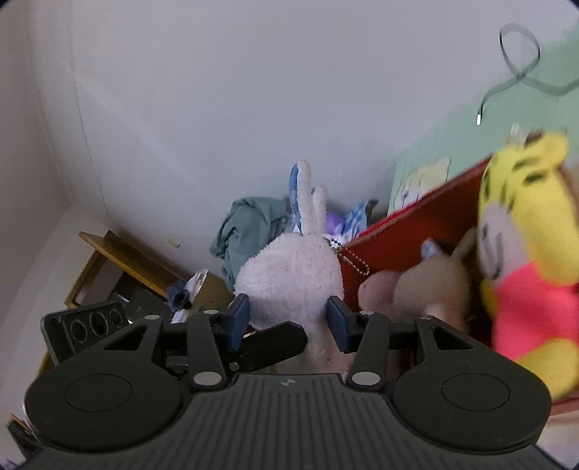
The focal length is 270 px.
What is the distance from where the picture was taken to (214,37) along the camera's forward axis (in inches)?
20.29

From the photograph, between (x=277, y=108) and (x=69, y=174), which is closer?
(x=277, y=108)

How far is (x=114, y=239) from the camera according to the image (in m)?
2.146

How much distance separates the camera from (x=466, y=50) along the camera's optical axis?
0.350 meters

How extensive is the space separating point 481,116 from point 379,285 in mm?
411

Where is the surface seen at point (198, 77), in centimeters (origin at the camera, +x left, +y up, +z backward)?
(25.5, 44.5, -63.4)

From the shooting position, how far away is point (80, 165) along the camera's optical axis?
130.0 cm

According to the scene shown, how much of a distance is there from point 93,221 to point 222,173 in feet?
6.729

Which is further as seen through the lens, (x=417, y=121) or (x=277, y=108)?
(x=277, y=108)

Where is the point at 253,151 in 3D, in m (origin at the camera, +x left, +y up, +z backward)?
(0.112, 0.264, -0.809)

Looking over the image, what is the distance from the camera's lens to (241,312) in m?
0.118

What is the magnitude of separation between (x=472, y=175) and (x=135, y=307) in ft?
13.079

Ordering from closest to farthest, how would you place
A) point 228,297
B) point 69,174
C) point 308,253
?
point 308,253 < point 228,297 < point 69,174

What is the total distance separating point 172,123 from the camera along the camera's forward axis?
80.8 centimetres

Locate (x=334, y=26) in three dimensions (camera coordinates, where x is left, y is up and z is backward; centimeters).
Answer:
(-9.3, 43.3, -42.6)

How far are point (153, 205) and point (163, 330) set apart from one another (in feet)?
4.759

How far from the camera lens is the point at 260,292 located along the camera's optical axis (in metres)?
0.130

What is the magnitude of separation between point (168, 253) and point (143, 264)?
1.521ft

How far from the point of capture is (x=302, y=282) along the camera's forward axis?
5.08 inches

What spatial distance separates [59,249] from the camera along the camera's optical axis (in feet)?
6.236

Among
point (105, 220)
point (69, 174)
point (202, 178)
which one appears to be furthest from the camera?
point (105, 220)

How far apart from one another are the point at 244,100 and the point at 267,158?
0.673 ft

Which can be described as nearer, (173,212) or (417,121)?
(417,121)
